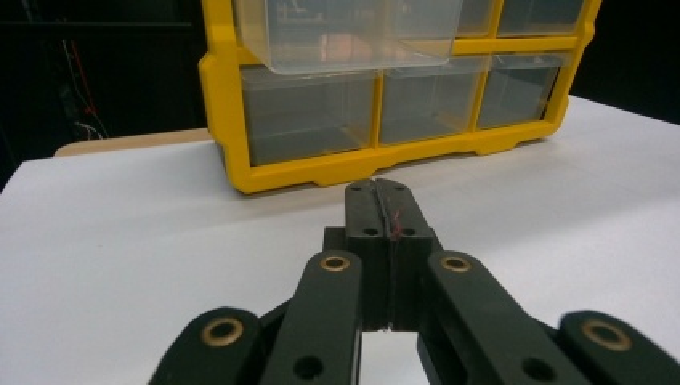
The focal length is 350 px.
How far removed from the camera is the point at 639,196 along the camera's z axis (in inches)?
12.74

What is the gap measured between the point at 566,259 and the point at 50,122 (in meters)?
1.559

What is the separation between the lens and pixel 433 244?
86 millimetres

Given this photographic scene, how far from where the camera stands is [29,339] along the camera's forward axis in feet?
0.569

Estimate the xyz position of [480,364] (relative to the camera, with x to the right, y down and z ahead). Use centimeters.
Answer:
(2.1, 2.6, 5.2)

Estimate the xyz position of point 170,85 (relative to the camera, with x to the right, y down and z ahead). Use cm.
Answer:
(-75.1, -47.5, 153.5)

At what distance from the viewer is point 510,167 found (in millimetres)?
368

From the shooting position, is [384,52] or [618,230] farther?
[618,230]

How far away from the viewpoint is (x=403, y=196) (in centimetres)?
11.3

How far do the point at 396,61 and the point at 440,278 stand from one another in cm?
16.3

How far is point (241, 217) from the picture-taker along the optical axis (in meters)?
0.272

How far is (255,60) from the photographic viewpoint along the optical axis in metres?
0.245

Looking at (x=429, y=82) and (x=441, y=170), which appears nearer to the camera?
(x=429, y=82)

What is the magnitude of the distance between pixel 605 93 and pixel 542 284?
4.362 ft

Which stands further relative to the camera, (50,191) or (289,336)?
(50,191)

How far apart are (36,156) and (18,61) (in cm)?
30.2

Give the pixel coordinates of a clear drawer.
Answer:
(353, 37)

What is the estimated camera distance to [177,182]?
1.043 feet
